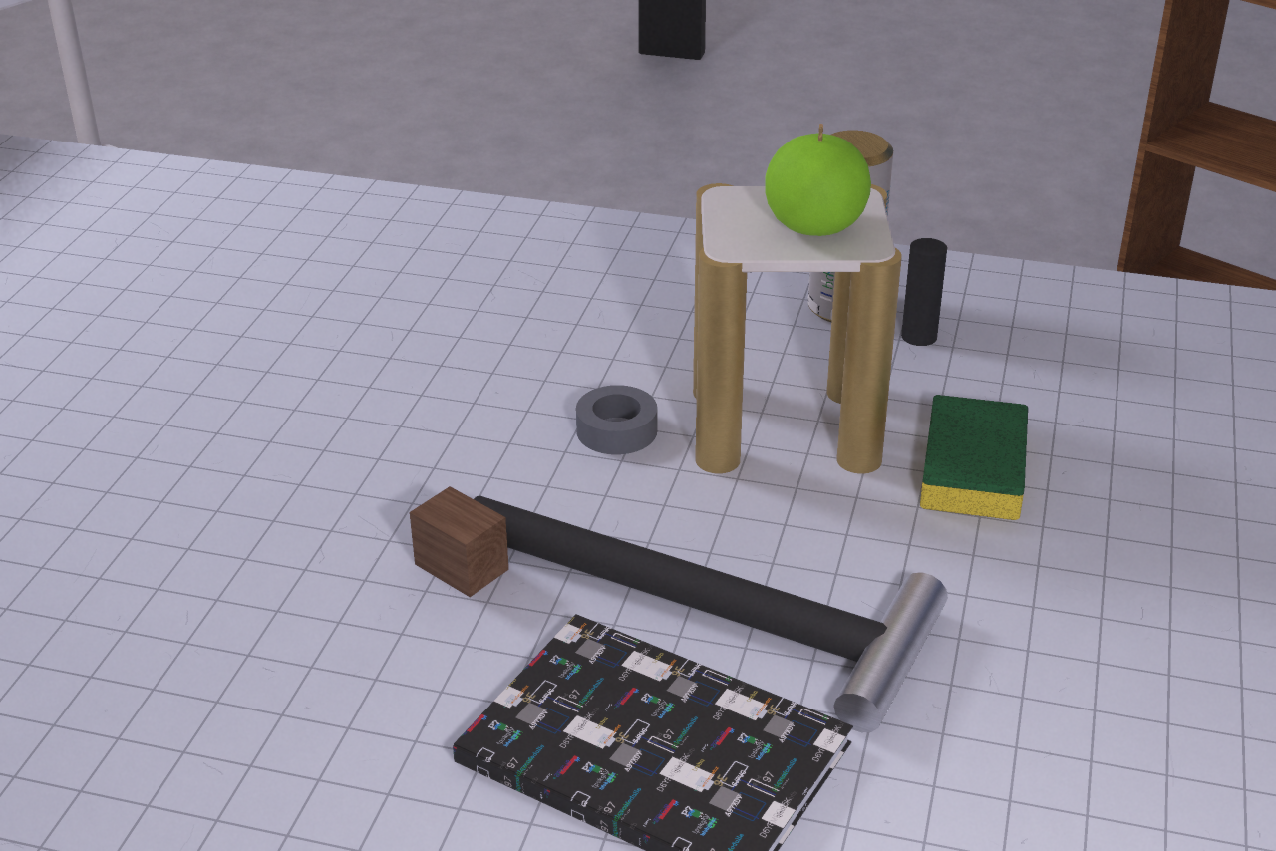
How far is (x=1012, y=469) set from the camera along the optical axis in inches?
41.52

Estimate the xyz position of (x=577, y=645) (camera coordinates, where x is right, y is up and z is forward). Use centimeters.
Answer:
(-3.4, -12.2, 94.6)

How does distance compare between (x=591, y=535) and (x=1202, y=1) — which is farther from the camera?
(x=1202, y=1)

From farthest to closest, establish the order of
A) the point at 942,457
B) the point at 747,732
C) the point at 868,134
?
the point at 868,134 > the point at 942,457 > the point at 747,732

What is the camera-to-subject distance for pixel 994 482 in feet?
3.425

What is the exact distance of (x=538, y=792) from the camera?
2.837 ft

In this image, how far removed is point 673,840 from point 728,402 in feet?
1.057

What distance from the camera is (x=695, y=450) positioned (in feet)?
3.664

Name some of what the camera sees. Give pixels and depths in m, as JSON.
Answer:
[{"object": "book", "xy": [653, 744], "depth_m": 0.883}, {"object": "sponge", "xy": [975, 457], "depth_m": 1.065}]

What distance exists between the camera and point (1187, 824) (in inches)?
33.60

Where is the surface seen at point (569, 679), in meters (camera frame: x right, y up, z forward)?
(-0.037, -0.138, 0.924)

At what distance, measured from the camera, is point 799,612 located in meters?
0.950

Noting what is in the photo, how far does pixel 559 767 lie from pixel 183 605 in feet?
0.875

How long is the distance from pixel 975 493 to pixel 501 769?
35.6cm

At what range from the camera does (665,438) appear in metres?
1.128

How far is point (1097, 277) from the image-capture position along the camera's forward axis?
1.298m

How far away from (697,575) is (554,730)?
0.136 m
